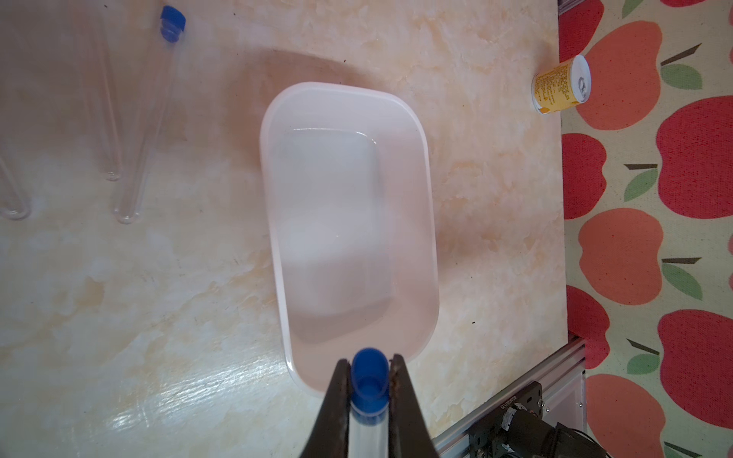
Prompt: When you look at this picture and think about how far things are from the camera, which would you say is nearer, the spot at 643,57 or the spot at 601,295?
A: the spot at 643,57
B: the spot at 601,295
Response: A

Prompt: Determine the distance from the spot at 306,57 to the spot at 522,115.
A: 15.9 inches
B: 62.3 inches
C: 123.2 inches
D: 31.5 inches
Response: A

Prompt: Where along the depth axis is the spot at 306,57, counting from the camera?
A: 17.2 inches
B: 10.5 inches
Response: B

Prompt: Can you measure the spot at 643,57 to the spot at 183,417?
A: 10.6 inches
B: 5.9 inches
C: 19.0 inches
D: 34.2 inches
Response: D

Prompt: Could you check if the spot at 454,142 is closer to the camera than 9.9 inches?
A: No
B: Yes
Response: A

Prompt: Say the depth of the spot at 183,417.
A: 5.0 inches
B: 2.9 inches
C: 8.5 inches
D: 1.7 inches
Response: C

